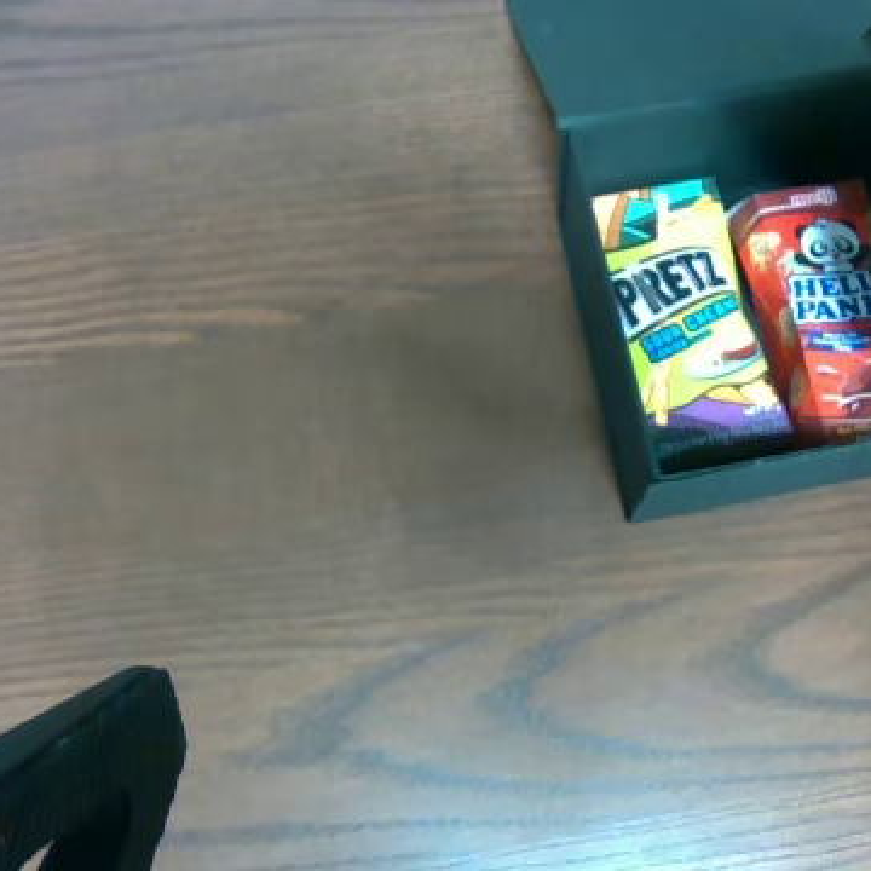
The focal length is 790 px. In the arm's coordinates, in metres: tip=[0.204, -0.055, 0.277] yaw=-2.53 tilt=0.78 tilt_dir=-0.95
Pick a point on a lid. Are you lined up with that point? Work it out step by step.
Lid: pixel (627, 56)
Spot straight below the gripper: (532, 704)
Error right in the image: about 0.046 m
Error up in the image: about 0.320 m
Image right, in the arm's axes = (cos(yaw), sin(yaw)) = (cos(-2.53), sin(-2.53)) = (-0.819, -0.574)
Image up, in the arm's axes = (-sin(yaw), cos(yaw)) = (0.574, -0.819)
Move = error right * image right + error up * image up = 0.046 * (-0.819, -0.574) + 0.320 * (0.574, -0.819) = (0.146, -0.288) m
Target = tip + move = (0.204, -0.055) + (0.146, -0.288) = (0.350, -0.343) m
Distance to move = sqrt(0.146^2 + (-0.288)^2) = 0.323 m
Lined up (within 0.02 m)? 0.323 >= 0.02, so no
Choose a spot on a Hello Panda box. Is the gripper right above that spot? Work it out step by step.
Hello Panda box: pixel (857, 397)
Spot straight below the gripper: (532, 704)
Error right in the image: about 0.149 m
Error up in the image: about 0.135 m
Image right, in the arm's axes = (cos(yaw), sin(yaw)) = (cos(-2.53), sin(-2.53)) = (-0.819, -0.574)
Image up, in the arm's axes = (-sin(yaw), cos(yaw)) = (0.574, -0.819)
Move = error right * image right + error up * image up = 0.149 * (-0.819, -0.574) + 0.135 * (0.574, -0.819) = (-0.045, -0.196) m
Target = tip + move = (0.204, -0.055) + (-0.045, -0.196) = (0.159, -0.251) m
Distance to move = sqrt((-0.045)^2 + (-0.196)^2) = 0.201 m
Lined up (within 0.02 m)? 0.201 >= 0.02, so no
